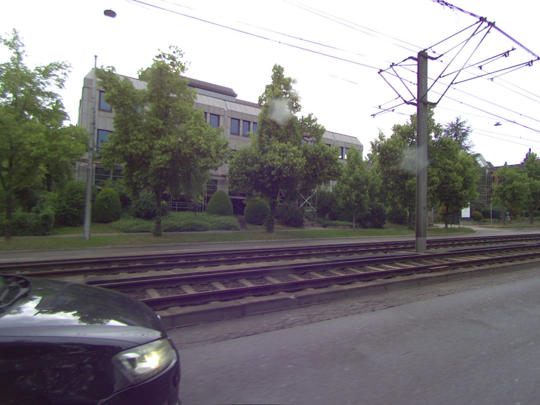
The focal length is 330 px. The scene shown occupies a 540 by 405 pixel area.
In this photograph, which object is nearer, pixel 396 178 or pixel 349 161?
pixel 349 161

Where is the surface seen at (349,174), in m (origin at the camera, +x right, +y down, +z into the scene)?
(6.60, -2.26, 28.07)

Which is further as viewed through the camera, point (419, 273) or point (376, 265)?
point (376, 265)

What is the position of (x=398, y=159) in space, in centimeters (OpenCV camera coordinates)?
(1169, -374, 3082)

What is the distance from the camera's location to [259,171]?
73.9 ft

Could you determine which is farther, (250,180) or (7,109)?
(250,180)

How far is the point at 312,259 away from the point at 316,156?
1385cm

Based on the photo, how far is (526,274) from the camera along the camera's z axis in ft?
26.1

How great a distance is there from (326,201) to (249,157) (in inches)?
579

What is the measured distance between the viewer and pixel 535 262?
32.2 feet

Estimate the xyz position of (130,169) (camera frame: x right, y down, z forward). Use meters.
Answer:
(-7.94, -1.81, 18.50)

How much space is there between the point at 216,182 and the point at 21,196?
53.5 feet

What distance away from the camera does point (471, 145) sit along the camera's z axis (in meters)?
56.0

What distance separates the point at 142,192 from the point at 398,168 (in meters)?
22.5

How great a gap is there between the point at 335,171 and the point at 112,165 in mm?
13893

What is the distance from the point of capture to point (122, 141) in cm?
1739

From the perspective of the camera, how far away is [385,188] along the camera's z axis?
3217 cm

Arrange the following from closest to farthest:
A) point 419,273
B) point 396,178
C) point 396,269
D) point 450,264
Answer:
point 419,273 → point 396,269 → point 450,264 → point 396,178

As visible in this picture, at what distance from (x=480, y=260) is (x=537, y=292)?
12.6 feet

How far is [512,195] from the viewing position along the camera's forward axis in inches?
1808

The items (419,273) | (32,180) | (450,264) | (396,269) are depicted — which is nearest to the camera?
(419,273)

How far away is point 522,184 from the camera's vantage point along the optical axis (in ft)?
143

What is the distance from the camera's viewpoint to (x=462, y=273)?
7766 mm
